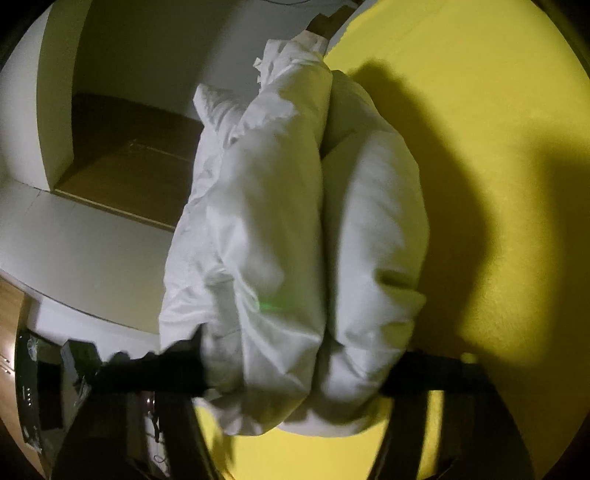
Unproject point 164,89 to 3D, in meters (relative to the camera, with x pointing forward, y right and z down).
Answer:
(1.169, -0.934, -1.101)

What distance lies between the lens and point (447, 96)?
116 mm

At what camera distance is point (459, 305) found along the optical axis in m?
0.097

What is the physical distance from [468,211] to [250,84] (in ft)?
5.332

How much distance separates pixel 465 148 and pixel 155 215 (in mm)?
1134

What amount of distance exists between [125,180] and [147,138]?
40.5 centimetres

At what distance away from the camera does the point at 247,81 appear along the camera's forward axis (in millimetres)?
1245

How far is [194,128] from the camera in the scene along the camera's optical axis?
1.413 meters

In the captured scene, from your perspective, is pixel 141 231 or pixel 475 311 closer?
pixel 475 311

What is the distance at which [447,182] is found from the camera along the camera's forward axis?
11.9cm

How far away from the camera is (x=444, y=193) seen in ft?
0.393

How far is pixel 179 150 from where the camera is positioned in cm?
122.7

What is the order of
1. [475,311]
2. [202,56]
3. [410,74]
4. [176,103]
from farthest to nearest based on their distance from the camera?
[176,103] → [202,56] → [410,74] → [475,311]

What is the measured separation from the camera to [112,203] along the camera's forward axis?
82.0 cm

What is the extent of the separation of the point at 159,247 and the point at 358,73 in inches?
38.09

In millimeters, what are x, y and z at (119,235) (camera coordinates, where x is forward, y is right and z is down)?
(780, -766, -26)

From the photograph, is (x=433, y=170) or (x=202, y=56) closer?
(x=433, y=170)
